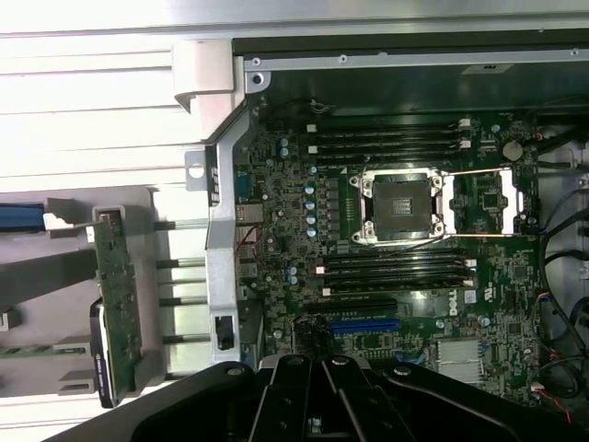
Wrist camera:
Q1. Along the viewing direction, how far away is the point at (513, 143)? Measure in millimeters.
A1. 356 mm

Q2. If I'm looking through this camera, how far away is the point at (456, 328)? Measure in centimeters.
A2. 36.7 cm

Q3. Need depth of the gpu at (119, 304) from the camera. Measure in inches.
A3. 12.3 in

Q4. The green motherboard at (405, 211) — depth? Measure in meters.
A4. 0.359 m

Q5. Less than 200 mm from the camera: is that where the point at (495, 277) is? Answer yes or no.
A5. no

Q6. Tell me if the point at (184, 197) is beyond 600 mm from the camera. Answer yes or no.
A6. no

